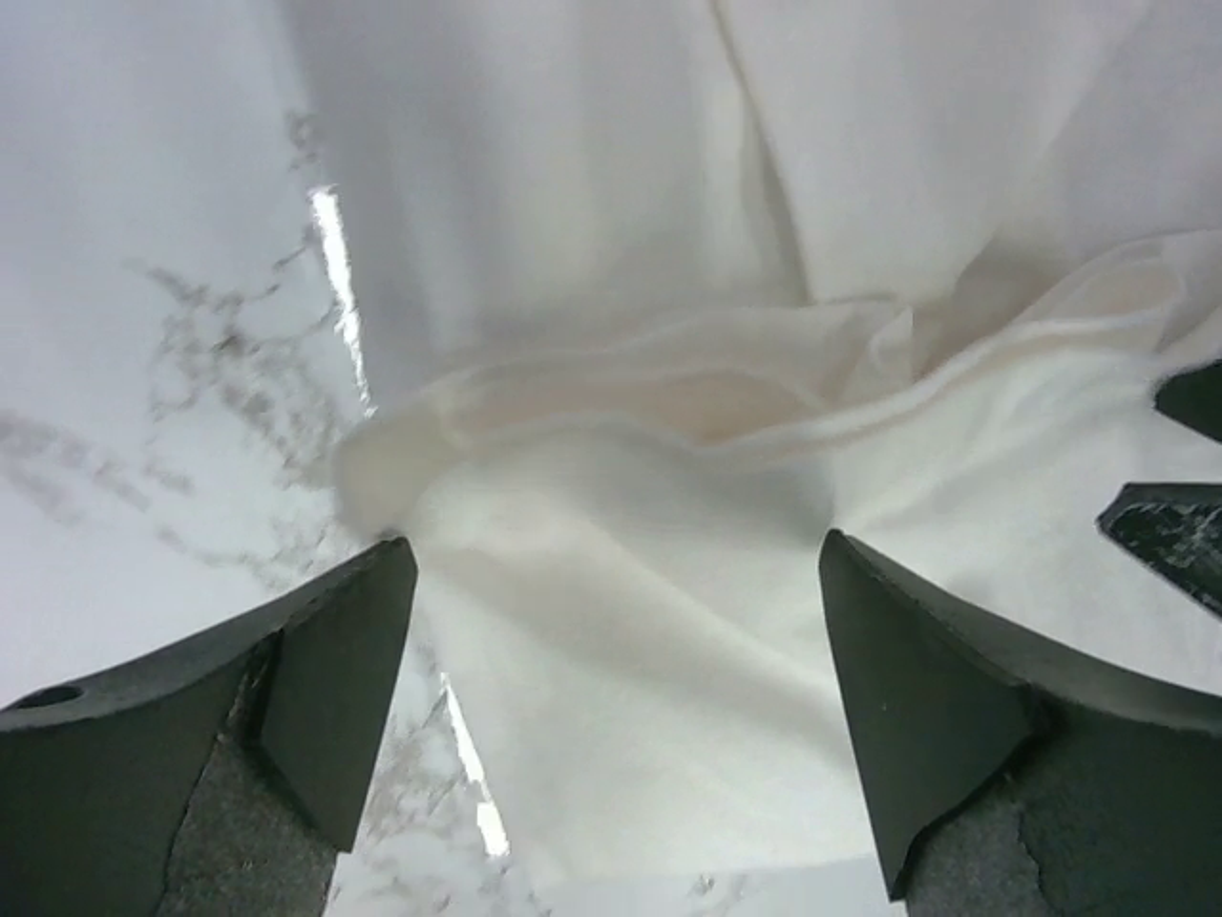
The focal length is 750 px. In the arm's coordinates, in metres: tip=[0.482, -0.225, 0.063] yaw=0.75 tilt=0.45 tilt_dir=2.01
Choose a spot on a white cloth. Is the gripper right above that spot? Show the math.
White cloth: at (617, 495)
Where the gripper would land: (601, 506)
Gap right in the picture ≈ 0.003 m
Gap up in the picture ≈ 0.002 m
Picture right, in the arm's axes = (cos(yaw), sin(yaw)) = (cos(0.75), sin(0.75)) = (0.732, 0.682)
Picture up, in the arm's axes = (-sin(yaw), cos(yaw)) = (-0.682, 0.732)
Move = gap right × picture right + gap up × picture up = 0.003 × (0.732, 0.682) + 0.002 × (-0.682, 0.732) = (0.001, 0.004) m
Target = tip + move = (0.482, -0.225) + (0.001, 0.004) = (0.483, -0.221) m
Distance to move = √(0.001² + 0.004²) = 0.004 m
Lined up (within 0.02 m)? 0.004 < 0.02, so yes
